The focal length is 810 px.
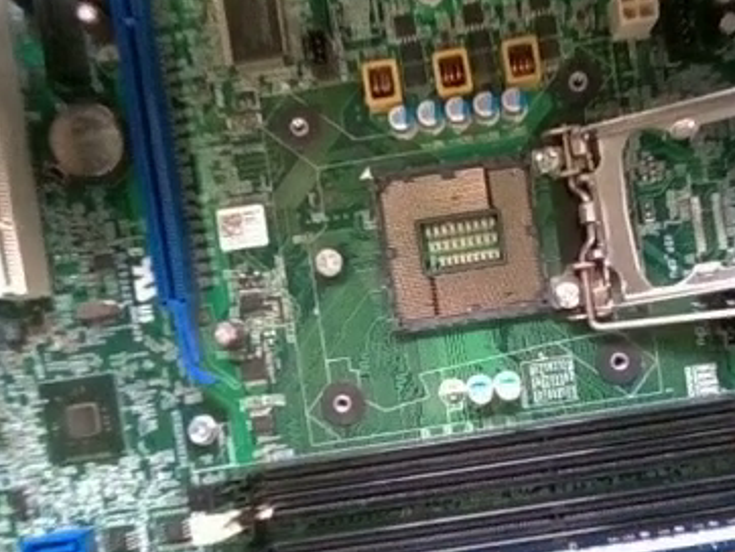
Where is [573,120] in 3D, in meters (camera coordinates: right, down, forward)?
(0.055, -0.041, 0.215)

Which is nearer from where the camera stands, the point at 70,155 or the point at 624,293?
the point at 624,293

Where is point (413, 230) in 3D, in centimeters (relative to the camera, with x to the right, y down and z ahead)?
(1.3, -1.2, 21.7)

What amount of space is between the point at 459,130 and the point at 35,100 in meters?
0.12

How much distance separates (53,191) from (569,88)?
0.469 feet

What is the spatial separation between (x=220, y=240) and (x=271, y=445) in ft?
0.19

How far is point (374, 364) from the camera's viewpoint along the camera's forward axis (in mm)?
217

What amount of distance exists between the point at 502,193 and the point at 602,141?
2.9 centimetres

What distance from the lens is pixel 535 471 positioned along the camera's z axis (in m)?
0.20

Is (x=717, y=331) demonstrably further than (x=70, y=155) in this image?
No

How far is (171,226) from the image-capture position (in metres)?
0.21

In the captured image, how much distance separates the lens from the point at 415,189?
0.22 metres

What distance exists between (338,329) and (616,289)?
2.94 inches

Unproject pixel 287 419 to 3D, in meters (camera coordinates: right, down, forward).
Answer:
(-0.022, 0.039, 0.219)

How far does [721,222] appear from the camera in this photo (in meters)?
0.21

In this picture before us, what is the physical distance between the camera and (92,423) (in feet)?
0.74

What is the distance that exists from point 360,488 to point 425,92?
0.11 m

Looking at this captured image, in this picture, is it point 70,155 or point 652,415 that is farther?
point 70,155

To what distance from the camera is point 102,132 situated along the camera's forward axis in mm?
225

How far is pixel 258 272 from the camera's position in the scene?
22.3 centimetres

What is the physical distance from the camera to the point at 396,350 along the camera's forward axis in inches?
8.52
